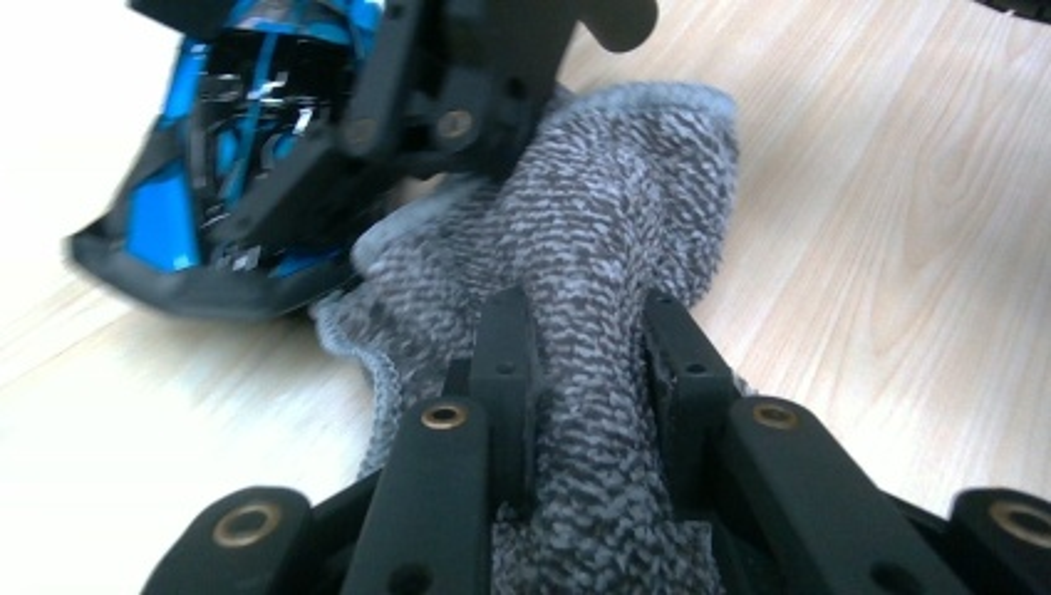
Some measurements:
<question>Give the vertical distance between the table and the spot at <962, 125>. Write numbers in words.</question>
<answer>Zero millimetres</answer>
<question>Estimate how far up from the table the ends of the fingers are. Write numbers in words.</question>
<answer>Fifty-five millimetres</answer>
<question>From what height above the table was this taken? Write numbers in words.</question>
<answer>One hundred fifty-eight millimetres</answer>
